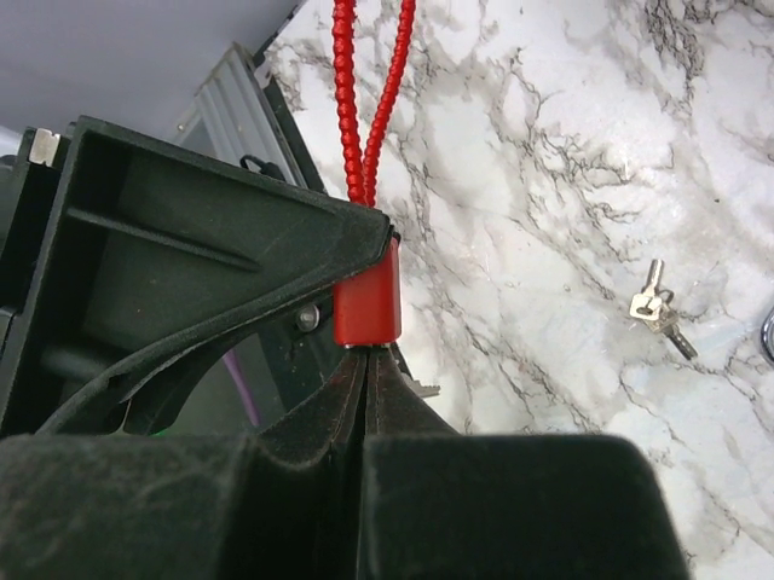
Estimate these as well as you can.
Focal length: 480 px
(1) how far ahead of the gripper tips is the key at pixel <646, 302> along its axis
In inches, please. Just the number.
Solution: 4.6
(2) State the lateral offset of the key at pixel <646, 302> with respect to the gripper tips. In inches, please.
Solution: right 7.0
